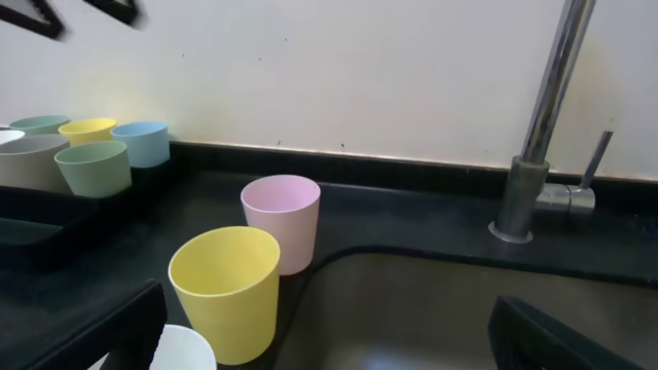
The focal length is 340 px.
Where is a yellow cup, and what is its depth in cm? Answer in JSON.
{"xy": [224, 263], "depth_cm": 27.4}
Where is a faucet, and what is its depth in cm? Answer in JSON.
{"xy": [526, 188], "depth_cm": 35.9}
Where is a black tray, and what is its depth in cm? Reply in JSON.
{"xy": [51, 211], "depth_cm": 40.9}
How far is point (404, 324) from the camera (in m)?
0.415
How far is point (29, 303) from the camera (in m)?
0.311
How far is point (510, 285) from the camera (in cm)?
36.7
